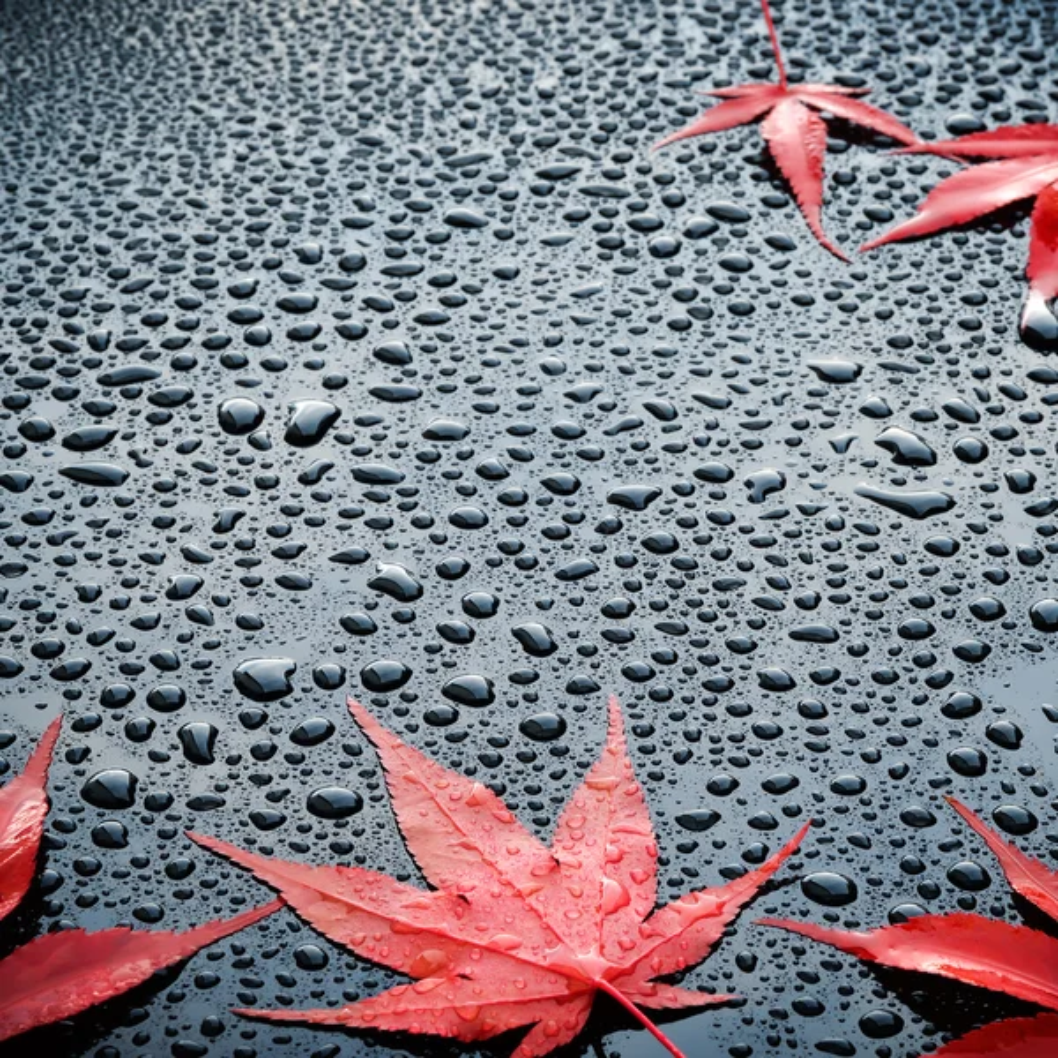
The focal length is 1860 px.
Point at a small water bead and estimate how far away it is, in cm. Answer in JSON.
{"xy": [265, 678], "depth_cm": 24.2}
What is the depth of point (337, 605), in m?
0.250
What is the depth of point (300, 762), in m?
0.234
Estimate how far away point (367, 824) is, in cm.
22.8
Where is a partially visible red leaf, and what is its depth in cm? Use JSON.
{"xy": [397, 919], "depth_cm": 21.1}
